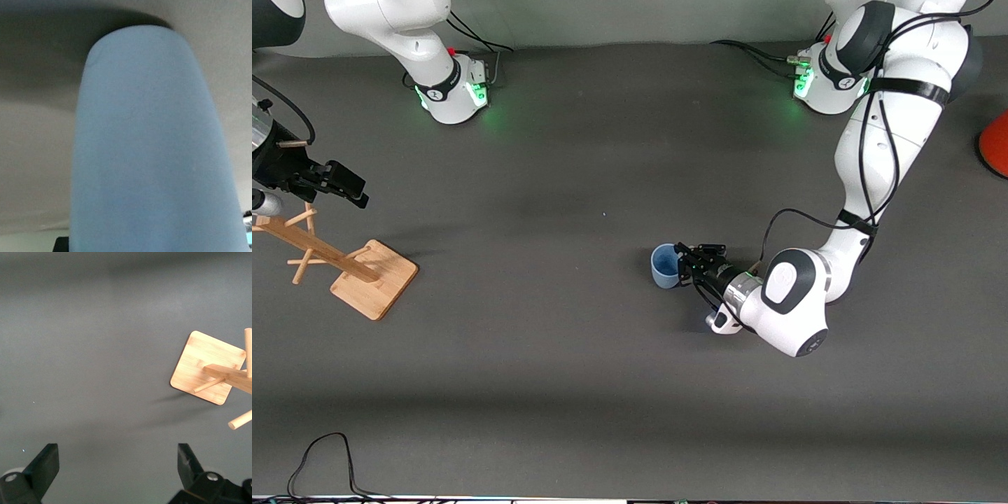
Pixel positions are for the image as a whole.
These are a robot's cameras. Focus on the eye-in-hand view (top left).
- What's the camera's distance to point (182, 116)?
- The camera is 12.1 centimetres from point (182, 116).
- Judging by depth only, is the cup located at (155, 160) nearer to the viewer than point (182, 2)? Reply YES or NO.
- YES
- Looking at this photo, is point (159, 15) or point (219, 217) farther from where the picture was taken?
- Point (159, 15) is further.
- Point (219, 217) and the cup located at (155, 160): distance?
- Straight line: 2.8 centimetres.
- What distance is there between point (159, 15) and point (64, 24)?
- About 4.1 centimetres apart.
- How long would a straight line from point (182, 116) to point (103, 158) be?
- Close to 3.2 centimetres.
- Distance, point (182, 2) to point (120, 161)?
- Straight line: 7.3 centimetres.
